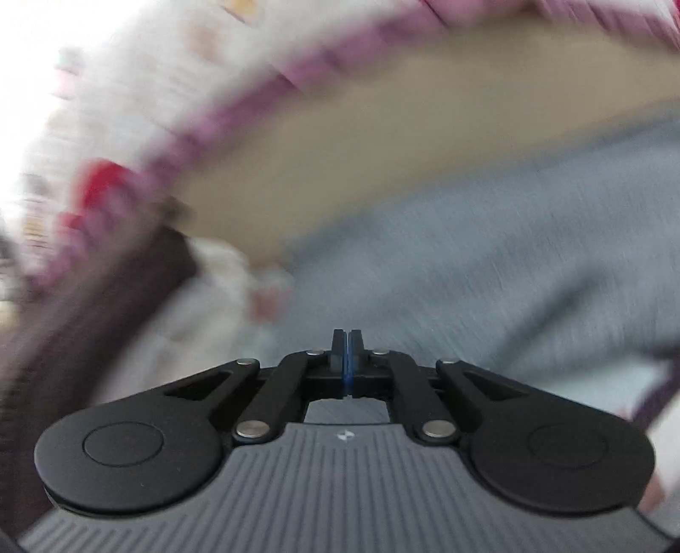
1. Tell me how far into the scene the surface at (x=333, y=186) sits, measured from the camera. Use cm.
Around 35.6 centimeters.
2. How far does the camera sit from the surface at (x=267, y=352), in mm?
Around 287 millimeters.
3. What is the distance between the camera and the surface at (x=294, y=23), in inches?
Around 9.8 inches.
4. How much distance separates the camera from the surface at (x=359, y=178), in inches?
Around 13.8 inches.
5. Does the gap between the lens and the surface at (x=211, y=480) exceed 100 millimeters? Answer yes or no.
No.
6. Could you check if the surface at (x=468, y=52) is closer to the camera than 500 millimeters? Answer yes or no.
Yes.
